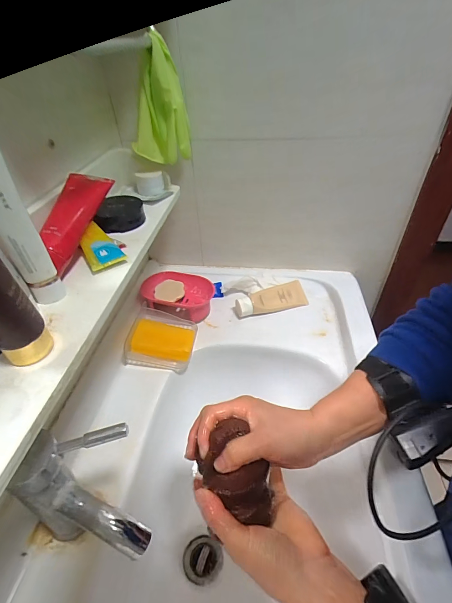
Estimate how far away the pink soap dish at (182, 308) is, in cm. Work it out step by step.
Opposite edges: (141, 285), (210, 309)
True span ≈ 15.7 cm
Span in pixels = √((210 − 141)² + (309 − 285)²) = 73 px
Focal length ≈ 300 px
Depth = focal length × true span ÷ span in pixels = 300 × 15.7 ÷ 73 = 64.5 cm
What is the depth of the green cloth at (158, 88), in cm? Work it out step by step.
Opposite edges: (153, 27), (153, 162)
True span ≈ 20.1 cm
Span in pixels = 162 − 27 = 135 px
Depth = focal length × true span ÷ span in pixels = 300 × 20.1 ÷ 135 = 44.7 cm
